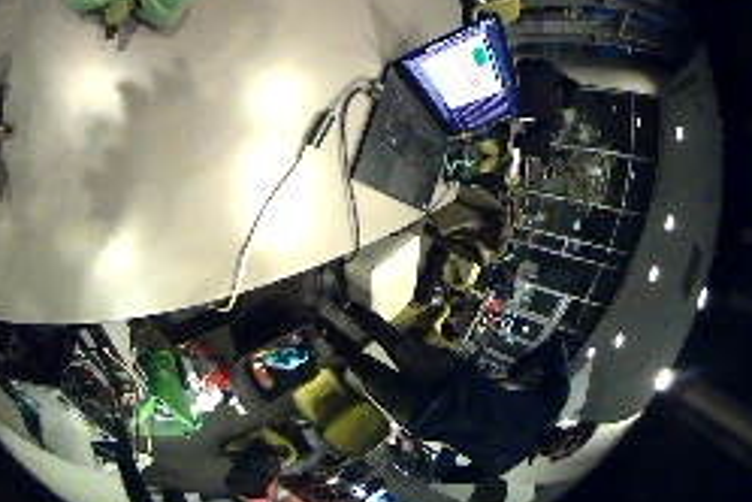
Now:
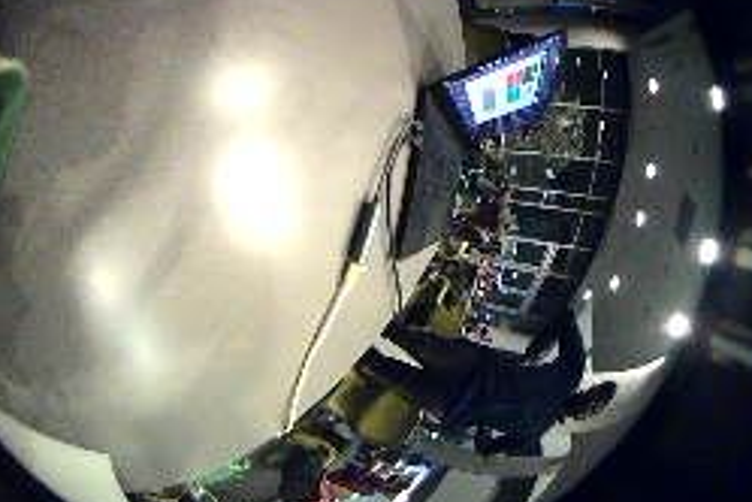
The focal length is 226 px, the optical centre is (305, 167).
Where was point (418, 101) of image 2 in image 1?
[384, 72]
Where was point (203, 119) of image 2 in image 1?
[239, 36]
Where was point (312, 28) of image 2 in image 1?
[298, 12]
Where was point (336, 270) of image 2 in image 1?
[296, 148]
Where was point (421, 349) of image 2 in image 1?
[398, 347]
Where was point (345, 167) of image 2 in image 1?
[310, 85]
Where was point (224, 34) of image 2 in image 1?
[254, 7]
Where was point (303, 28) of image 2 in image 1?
[293, 11]
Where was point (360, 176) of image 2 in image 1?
[321, 96]
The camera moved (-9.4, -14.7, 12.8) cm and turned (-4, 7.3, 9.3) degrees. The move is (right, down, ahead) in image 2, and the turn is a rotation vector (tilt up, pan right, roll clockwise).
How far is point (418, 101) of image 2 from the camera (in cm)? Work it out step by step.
Match in image 1: (384, 72)
Lens distortion: too large to triangulate
Depth ≈ 30.9 cm
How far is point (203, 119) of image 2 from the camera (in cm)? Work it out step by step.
Match in image 1: (239, 36)
Lens distortion: too large to triangulate
Depth ≈ 11.3 cm
